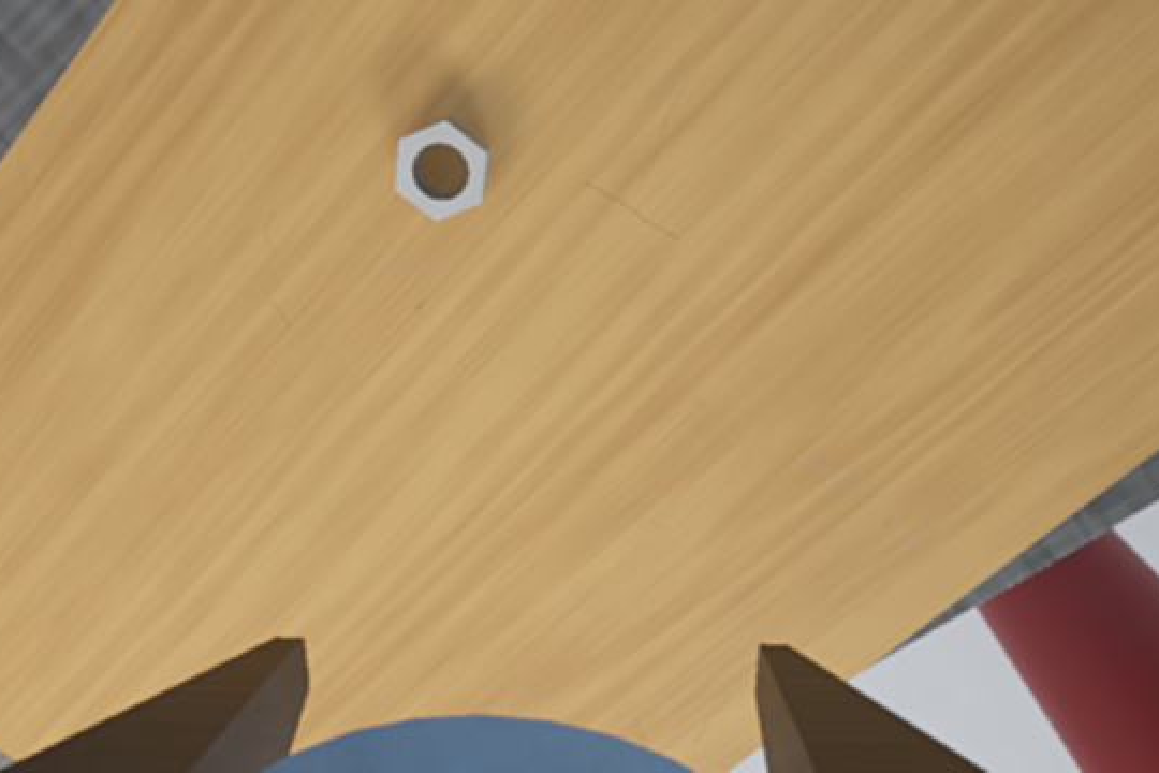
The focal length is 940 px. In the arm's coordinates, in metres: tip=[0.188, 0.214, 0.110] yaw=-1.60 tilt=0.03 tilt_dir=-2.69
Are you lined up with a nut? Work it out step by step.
Nut: at (417, 181)
Going straight down, the gripper lands at: (554, 422)
Gap right in the picture ≈ -0.030 m
Gap up in the picture ≈ 0.063 m
Picture right, in the arm's axes = (cos(yaw), sin(yaw)) = (cos(-1.60), sin(-1.60)) = (-0.029, -1.000)
Picture up, in the arm's axes = (-sin(yaw), cos(yaw)) = (1.000, -0.029)
Move = gap right × picture right + gap up × picture up = -0.030 × (-0.029, -1.000) + 0.063 × (1.000, -0.029) = (0.064, 0.028) m
Goal = tip + move = (0.188, 0.214) + (0.064, 0.028) = (0.252, 0.242) m
Length of the move = √(0.064² + 0.028²) = 0.070 m
Lined up (within 0.02 m)? 0.070 ≥ 0.02, so no
